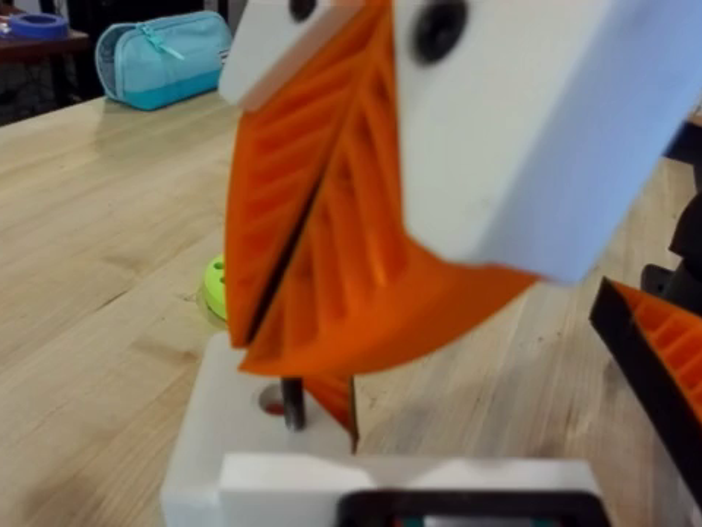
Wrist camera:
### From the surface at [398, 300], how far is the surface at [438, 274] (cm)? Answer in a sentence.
Between the surface at [398, 300] and the surface at [438, 274], the distance is 1.0 cm.

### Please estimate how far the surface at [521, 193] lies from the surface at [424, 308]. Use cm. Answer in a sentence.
The actual distance between the surface at [521, 193] and the surface at [424, 308] is close to 2.7 cm.

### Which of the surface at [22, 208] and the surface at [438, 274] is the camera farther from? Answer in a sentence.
Out of the surface at [22, 208] and the surface at [438, 274], the one further from the camera is the surface at [22, 208].

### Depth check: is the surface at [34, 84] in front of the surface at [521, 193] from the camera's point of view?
no

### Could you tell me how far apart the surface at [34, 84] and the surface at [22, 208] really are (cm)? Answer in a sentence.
The 3D distance between the surface at [34, 84] and the surface at [22, 208] comes to 255.7 cm.

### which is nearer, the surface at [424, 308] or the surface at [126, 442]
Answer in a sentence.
Depth-wise, of the surface at [424, 308] and the surface at [126, 442], the nearer is the surface at [424, 308].

